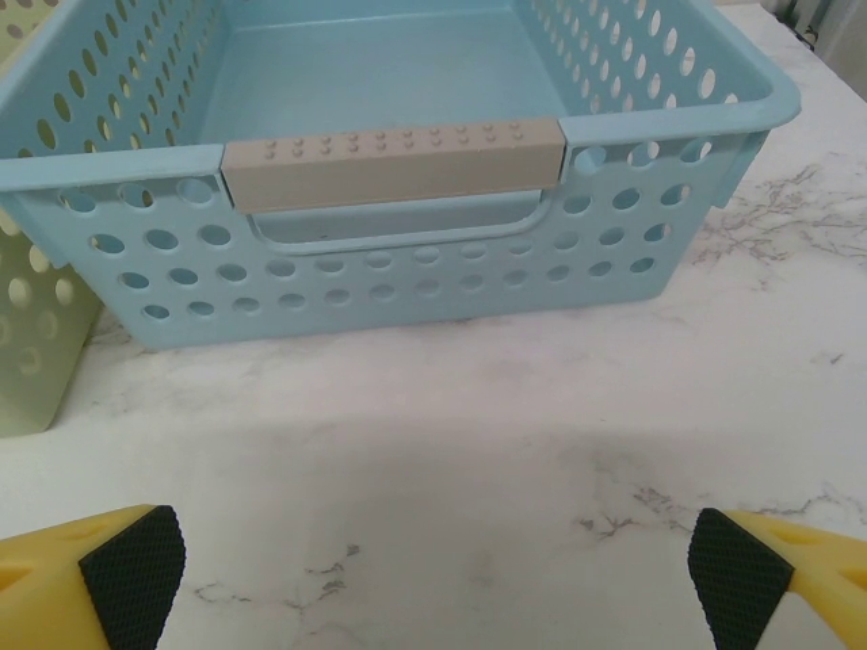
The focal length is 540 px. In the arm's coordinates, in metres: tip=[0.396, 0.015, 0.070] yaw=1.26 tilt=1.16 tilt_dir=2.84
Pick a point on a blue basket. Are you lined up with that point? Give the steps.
Blue basket: pixel (408, 271)
Spot straight below the gripper: (444, 614)
Offset right in the image ~ -0.009 m
Offset up in the image ~ 0.087 m
Image right, in the arm's axes = (cos(yaw), sin(yaw)) = (cos(1.26), sin(1.26)) = (0.306, 0.952)
Image up, in the arm's axes = (-sin(yaw), cos(yaw)) = (-0.952, 0.306)
Move = offset right * image right + offset up * image up = -0.009 * (0.306, 0.952) + 0.087 * (-0.952, 0.306) = (-0.086, 0.018) m
Target = tip + move = (0.396, 0.015) + (-0.086, 0.018) = (0.310, 0.033) m
Distance to move = sqrt((-0.086)**2 + 0.018**2) = 0.088 m
Lined up (within 0.02 m)? 0.088 >= 0.02, so no
